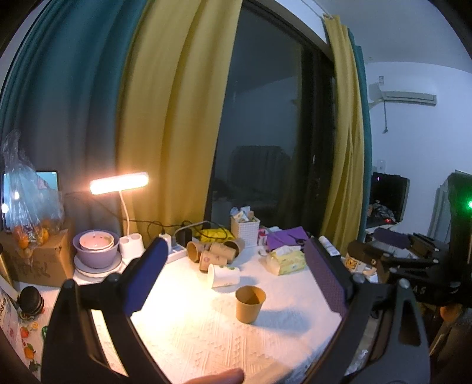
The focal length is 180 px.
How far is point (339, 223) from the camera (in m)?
1.107
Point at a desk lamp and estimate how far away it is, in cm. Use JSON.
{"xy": [132, 247], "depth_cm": 51.5}
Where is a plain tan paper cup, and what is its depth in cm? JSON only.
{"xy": [250, 296], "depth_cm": 38.2}
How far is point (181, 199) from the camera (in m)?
0.638
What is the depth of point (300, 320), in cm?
34.8
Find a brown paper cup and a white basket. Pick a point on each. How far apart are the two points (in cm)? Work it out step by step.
Brown paper cup: pixel (217, 248), depth: about 59.9 cm
White basket: pixel (246, 231), depth: about 72.5 cm
Gap in the image plane: about 11.4 cm
Depth gap = 72.5 - 59.9 = 12.6 cm
Total distance = sqrt(gap in the image plane^2 + depth gap^2) = sqrt(11.4^2 + 12.6^2) = 17.0 cm
